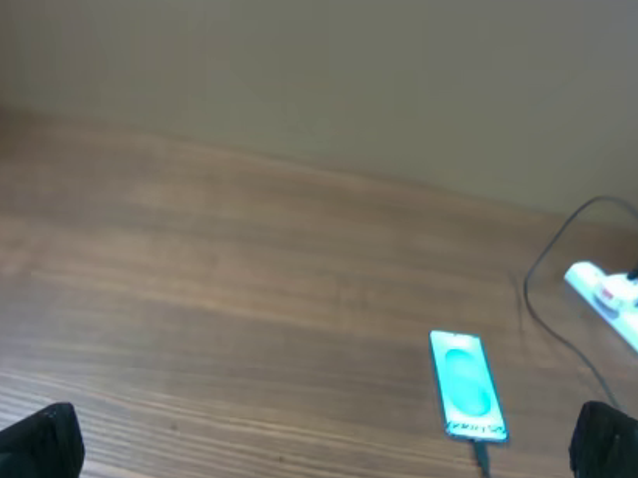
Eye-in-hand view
What's the distance to the spot at pixel (604, 353) from the camera position? Give it in cm. 67.0 centimeters
Range to the spot at pixel (145, 27)? Give it in cm. 77.0 centimeters
The spot at pixel (345, 342) from the spot at pixel (604, 353), distance? Give it in cm. 36.8 centimeters
Report the depth value at the spot at pixel (545, 390). Give it in cm. 59.9 centimeters
